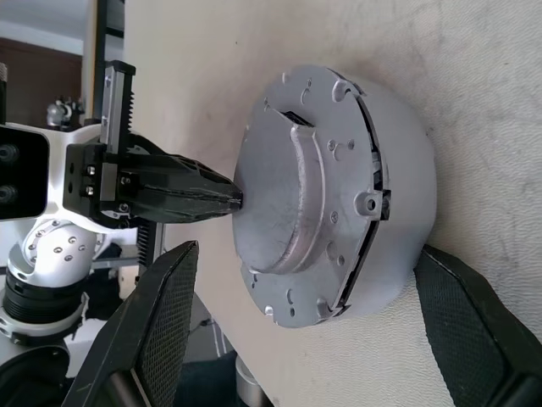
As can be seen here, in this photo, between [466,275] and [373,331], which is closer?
[466,275]

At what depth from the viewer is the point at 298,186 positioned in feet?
0.328

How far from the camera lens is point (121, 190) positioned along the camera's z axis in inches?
6.11

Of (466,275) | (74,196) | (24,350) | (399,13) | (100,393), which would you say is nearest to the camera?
(100,393)

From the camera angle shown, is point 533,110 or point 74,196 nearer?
point 533,110

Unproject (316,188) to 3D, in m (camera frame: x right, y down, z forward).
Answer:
(0.014, -0.004, 0.096)

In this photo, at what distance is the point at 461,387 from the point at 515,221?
4.5cm

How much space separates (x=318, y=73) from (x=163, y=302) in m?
0.074

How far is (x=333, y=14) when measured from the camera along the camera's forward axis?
0.142m

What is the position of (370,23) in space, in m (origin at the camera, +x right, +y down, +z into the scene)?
(0.039, -0.068, 0.124)

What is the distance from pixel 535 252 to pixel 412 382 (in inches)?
2.31

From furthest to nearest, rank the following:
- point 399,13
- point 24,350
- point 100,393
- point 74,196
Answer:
point 24,350 → point 74,196 → point 399,13 → point 100,393

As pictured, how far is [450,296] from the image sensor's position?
7.8 cm

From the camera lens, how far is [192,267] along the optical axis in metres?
0.095

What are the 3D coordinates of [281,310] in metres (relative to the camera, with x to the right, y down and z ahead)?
(0.005, 0.038, 0.116)

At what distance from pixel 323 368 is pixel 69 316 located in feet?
0.795

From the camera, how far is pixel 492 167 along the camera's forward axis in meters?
0.090

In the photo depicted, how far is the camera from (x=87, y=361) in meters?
0.061

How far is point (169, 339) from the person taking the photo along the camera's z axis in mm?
73

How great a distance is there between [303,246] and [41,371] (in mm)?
310

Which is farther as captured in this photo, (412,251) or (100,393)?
(412,251)

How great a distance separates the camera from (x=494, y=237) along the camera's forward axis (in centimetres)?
9.0

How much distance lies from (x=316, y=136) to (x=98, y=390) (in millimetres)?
76
